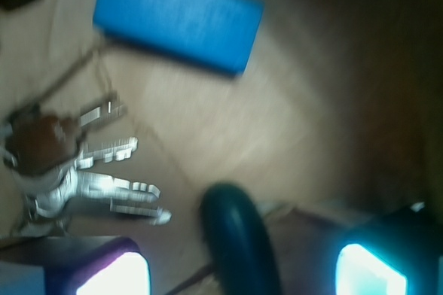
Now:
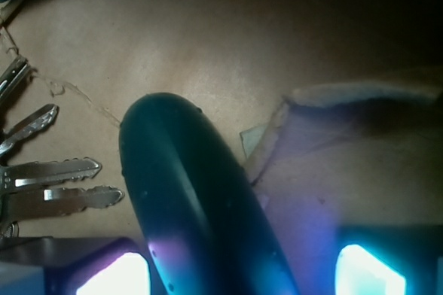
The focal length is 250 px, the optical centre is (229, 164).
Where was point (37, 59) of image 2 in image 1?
[129, 98]
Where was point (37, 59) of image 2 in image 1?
[129, 99]
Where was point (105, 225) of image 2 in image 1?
[149, 235]
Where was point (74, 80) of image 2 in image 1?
[157, 129]
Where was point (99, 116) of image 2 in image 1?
[168, 161]
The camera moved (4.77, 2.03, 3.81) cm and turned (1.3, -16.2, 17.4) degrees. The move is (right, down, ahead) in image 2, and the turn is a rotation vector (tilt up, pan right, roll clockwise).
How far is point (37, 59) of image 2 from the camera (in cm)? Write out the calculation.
In image 1: (129, 99)
Lens distortion: too large to triangulate
Estimated depth ≈ 8.0 cm
